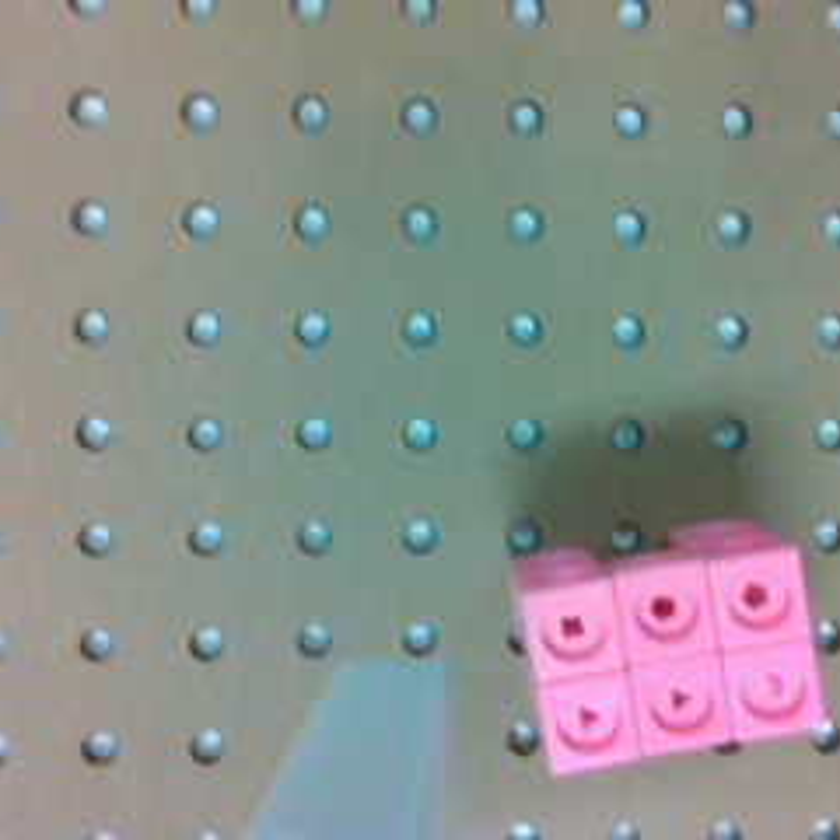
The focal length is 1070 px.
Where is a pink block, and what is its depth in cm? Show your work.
Location: (680, 705)
Edges: (635, 712), (725, 697)
Size in pixels = sqrt((725 - 635)^2 + (712 - 697)^2) = 91 px
Actual size: about 1.9 cm
Distance = focal length * actual size / size in pixels = 1070 * 1.9 / 91 = 22.3 cm
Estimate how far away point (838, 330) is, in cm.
26.3
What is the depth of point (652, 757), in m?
0.265
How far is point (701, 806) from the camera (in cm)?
26.7
